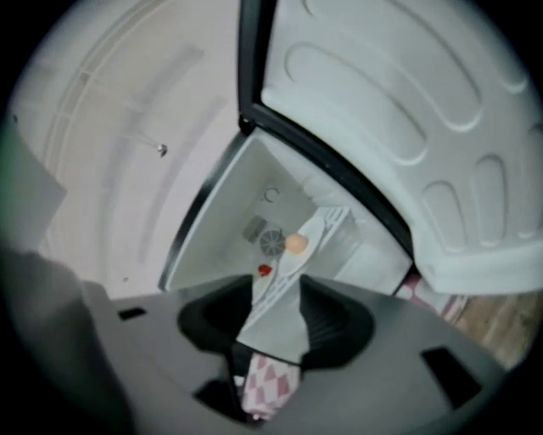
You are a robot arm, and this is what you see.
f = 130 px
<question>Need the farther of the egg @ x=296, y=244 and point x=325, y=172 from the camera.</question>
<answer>egg @ x=296, y=244</answer>
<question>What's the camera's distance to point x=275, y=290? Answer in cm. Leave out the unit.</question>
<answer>24.7</answer>
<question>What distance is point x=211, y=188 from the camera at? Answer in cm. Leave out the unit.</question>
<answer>18.6</answer>
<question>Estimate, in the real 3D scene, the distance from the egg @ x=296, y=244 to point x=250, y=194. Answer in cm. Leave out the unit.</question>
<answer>17.7</answer>
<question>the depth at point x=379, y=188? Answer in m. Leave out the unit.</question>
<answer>0.109</answer>
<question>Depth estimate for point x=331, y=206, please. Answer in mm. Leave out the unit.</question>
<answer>262</answer>
